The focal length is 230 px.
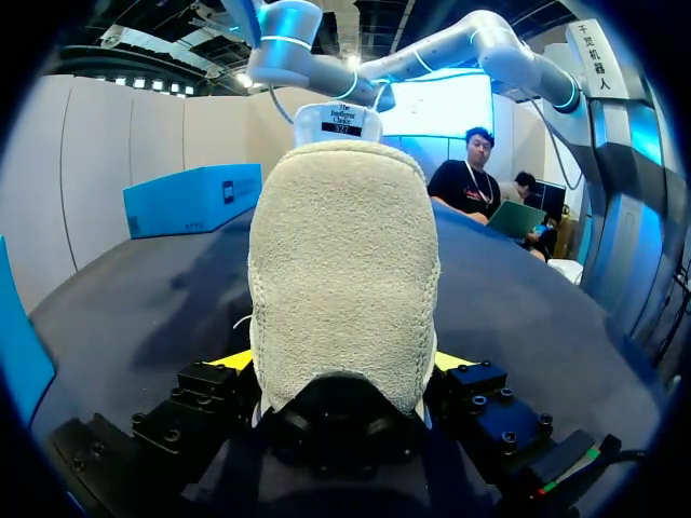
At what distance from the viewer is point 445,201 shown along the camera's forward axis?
1302 mm

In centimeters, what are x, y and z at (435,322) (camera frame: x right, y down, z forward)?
(7.8, 4.9, 17.8)

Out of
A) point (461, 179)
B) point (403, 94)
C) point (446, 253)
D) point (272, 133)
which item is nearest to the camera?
point (446, 253)

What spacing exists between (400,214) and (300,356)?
0.06 metres

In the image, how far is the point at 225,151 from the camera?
7.111ft

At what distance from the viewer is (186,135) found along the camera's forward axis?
1.75m

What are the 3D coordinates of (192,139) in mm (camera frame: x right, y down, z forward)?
(-1652, -1372, 1829)

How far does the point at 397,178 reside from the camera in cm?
7.4

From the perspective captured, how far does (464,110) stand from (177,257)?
77.93 inches

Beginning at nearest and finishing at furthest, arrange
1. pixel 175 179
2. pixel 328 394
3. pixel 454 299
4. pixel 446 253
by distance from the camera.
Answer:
pixel 328 394
pixel 454 299
pixel 446 253
pixel 175 179

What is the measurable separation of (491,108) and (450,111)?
354mm

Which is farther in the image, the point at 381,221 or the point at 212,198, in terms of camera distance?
the point at 212,198

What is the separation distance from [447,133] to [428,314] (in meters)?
1.95

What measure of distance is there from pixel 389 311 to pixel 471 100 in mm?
1988

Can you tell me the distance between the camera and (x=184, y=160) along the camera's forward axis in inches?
72.78

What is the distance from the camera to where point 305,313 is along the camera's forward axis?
0.07 m

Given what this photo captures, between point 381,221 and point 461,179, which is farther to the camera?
point 461,179

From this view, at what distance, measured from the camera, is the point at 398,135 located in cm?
177.8

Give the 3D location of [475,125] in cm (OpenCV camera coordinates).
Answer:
(102.1, -107.0, 130.0)

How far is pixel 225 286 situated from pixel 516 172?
8.821 ft

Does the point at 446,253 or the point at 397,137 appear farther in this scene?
the point at 397,137

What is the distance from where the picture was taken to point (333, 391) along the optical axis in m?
0.06

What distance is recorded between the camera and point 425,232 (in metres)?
0.08
